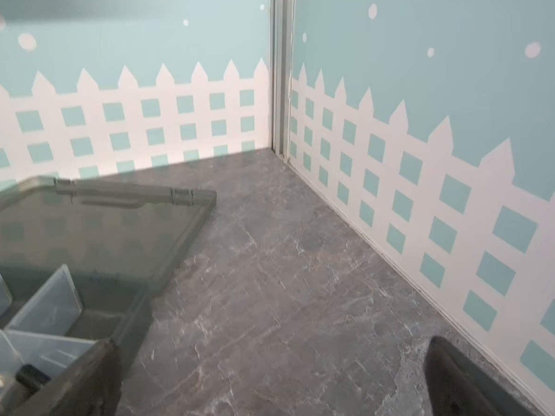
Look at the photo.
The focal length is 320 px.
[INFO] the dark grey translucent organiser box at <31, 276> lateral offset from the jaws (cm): 22 to the left
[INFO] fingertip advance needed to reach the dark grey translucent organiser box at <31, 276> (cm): 16
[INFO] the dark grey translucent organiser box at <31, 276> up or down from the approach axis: down
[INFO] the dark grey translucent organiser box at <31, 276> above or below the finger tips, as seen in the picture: above
